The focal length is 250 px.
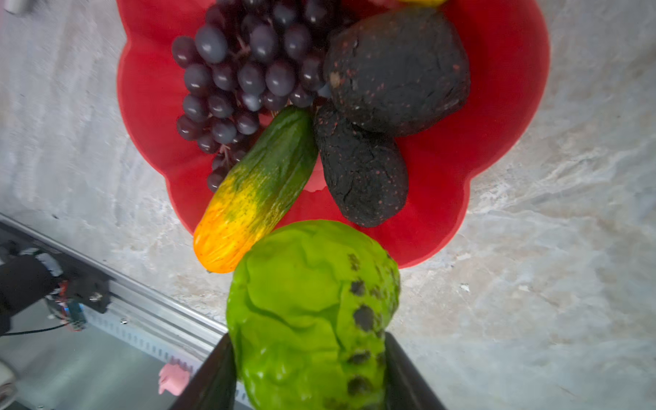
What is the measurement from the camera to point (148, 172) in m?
0.243

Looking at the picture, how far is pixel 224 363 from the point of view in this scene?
0.074 metres

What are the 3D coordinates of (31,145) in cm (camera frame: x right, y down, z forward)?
(-35.0, -6.7, 25.8)

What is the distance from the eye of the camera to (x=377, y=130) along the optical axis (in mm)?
141

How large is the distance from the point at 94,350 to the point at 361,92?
22.81 inches

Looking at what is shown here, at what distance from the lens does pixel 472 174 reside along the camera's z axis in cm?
14.7

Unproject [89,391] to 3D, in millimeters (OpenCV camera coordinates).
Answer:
(-483, 356, 450)

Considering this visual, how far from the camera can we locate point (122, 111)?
6.58 inches

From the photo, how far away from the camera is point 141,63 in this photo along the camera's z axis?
0.530 feet

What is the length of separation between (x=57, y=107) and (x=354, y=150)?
319 mm

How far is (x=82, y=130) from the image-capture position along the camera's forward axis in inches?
9.41

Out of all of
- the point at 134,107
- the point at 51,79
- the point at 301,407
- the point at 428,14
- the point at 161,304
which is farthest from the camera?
the point at 161,304

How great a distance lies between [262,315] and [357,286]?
3.0 centimetres

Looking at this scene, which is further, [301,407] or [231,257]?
[231,257]

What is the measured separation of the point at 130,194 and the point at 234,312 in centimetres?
26.6

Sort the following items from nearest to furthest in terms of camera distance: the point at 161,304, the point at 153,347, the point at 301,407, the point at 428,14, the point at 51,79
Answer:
the point at 301,407 → the point at 428,14 → the point at 51,79 → the point at 161,304 → the point at 153,347

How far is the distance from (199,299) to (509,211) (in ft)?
1.092

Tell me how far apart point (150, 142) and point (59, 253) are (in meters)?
0.300

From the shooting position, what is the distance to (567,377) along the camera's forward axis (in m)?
0.244

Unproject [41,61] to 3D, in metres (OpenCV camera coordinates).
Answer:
(-0.285, -0.135, 0.218)

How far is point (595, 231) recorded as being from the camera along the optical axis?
195 mm

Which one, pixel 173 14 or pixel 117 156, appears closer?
pixel 173 14

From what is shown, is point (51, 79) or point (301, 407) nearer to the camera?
point (301, 407)
